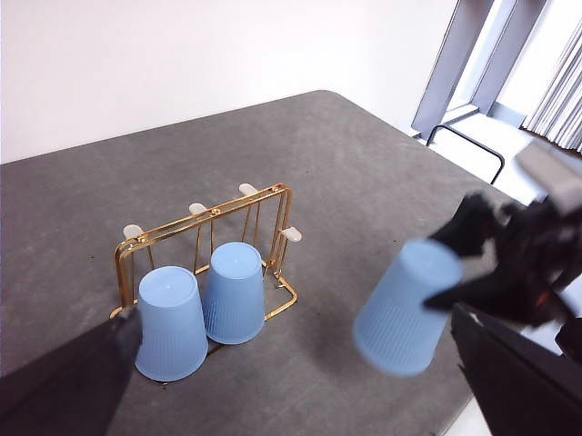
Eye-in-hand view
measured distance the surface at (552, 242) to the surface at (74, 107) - 78.9 cm
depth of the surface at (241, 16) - 90.5 cm
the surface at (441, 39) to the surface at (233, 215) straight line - 127.9 cm
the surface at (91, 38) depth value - 72.0 cm
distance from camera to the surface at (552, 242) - 34.9 cm
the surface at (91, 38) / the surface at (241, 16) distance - 32.6 cm
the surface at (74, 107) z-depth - 77.0 cm
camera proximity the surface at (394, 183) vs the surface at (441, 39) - The surface at (394, 183)
